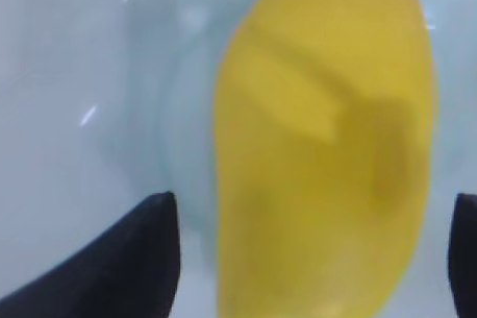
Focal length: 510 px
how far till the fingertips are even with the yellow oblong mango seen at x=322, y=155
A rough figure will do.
Something like 2 cm.
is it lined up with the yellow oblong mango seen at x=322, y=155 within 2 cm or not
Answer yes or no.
yes
